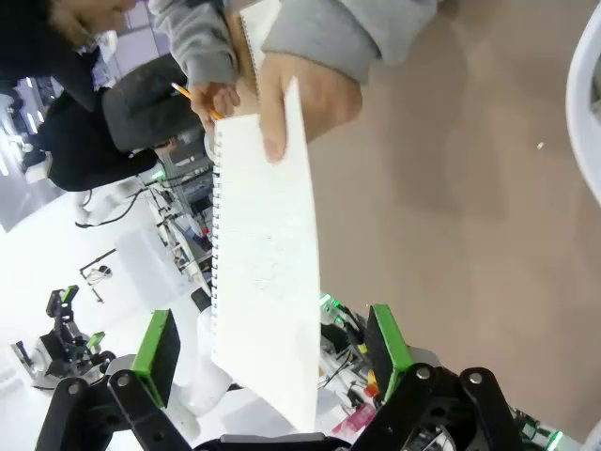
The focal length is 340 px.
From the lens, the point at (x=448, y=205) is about 0.35 m away.
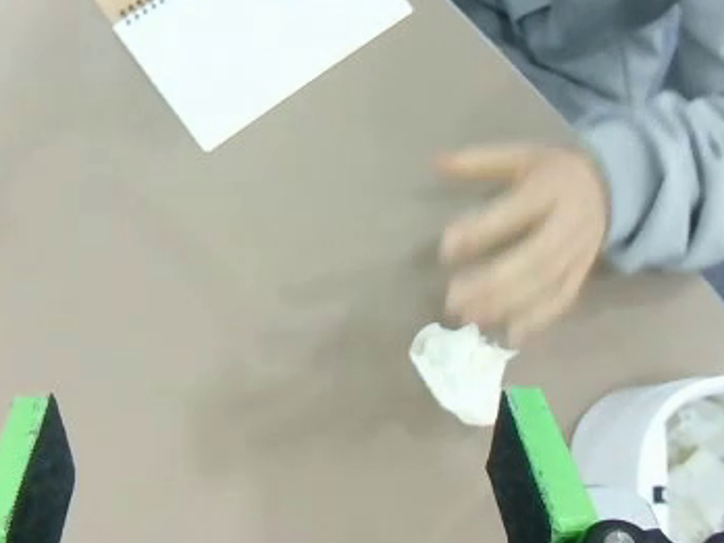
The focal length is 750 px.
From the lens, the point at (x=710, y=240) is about 0.50 m away.
